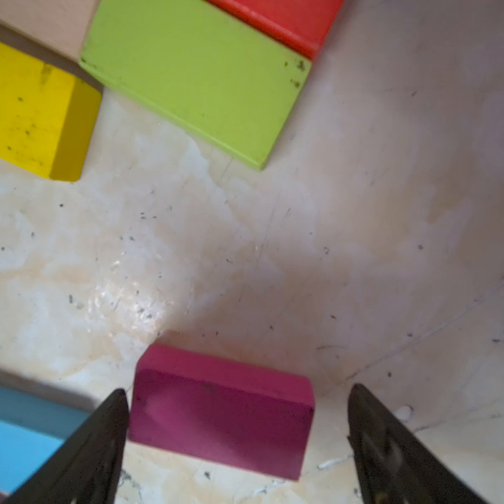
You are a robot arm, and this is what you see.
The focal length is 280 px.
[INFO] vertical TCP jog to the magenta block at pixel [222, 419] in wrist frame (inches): down 0.1
